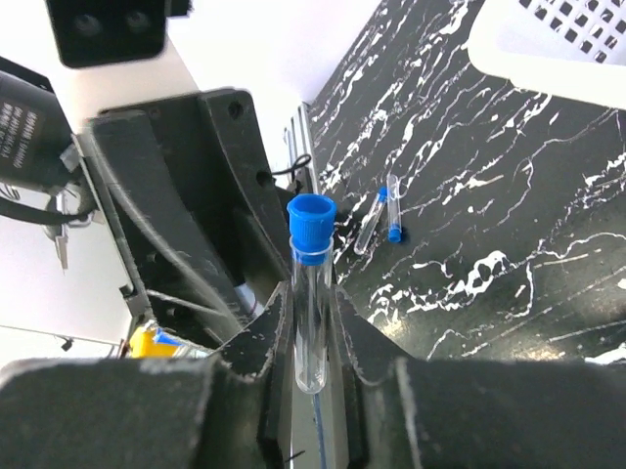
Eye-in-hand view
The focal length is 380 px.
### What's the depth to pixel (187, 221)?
It's 14.8 cm away.

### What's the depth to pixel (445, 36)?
It's 45.6 cm away.

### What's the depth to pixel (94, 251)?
It's 203.0 cm away.

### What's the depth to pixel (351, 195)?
It's 52.7 cm away.

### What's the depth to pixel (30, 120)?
It's 18.9 cm away.

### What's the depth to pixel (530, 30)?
It's 24.6 cm away.

